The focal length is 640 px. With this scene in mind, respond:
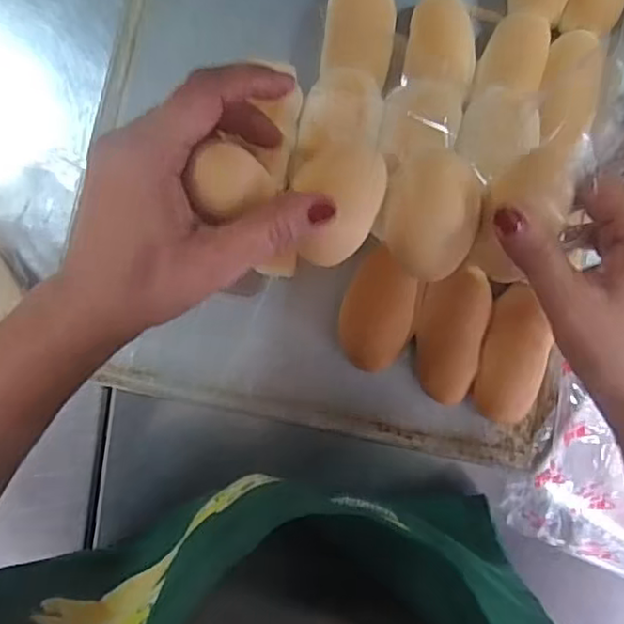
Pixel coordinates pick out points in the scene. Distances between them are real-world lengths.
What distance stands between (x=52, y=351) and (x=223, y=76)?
0.136m

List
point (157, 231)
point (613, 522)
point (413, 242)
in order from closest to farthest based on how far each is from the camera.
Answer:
1. point (157, 231)
2. point (413, 242)
3. point (613, 522)

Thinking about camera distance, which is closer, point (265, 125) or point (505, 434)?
point (265, 125)

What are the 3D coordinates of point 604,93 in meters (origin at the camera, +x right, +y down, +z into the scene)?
(0.195, -0.146, 0.407)

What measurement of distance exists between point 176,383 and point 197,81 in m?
0.215

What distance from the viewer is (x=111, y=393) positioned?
1.388ft

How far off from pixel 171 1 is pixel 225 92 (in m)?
0.192

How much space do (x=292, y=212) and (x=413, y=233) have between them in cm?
6.2

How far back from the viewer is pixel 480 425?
0.417 meters

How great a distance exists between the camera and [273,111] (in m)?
0.344

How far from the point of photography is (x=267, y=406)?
1.363 feet

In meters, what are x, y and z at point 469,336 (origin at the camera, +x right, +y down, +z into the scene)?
(0.096, 0.015, 0.384)

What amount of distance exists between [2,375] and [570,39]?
14.80 inches

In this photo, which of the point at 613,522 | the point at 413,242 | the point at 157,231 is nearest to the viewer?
the point at 157,231

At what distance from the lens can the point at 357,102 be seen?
33.3 centimetres

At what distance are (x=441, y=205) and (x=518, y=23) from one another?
0.189m

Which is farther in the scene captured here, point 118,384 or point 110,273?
point 118,384

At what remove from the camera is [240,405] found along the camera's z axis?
1.368ft

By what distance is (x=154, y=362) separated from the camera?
417mm

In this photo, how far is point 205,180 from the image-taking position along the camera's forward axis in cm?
27.0

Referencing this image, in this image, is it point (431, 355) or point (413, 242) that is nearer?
point (413, 242)

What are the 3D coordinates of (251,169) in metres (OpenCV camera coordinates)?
(-0.026, -0.062, 0.277)

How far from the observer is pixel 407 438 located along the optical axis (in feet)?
1.349
